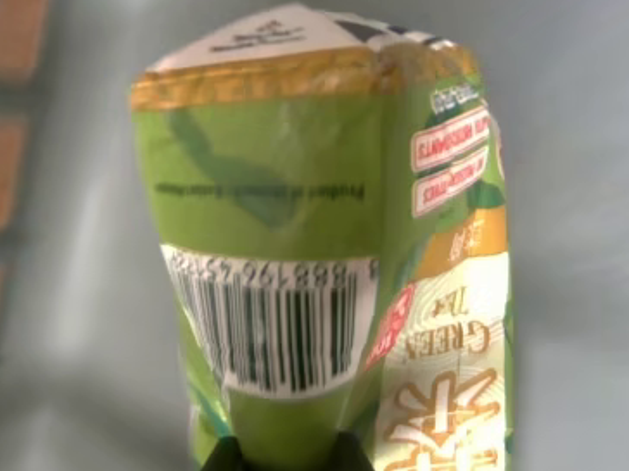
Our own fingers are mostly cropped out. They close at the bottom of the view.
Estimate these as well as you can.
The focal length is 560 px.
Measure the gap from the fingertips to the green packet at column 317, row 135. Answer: 2.3 in, roughly.
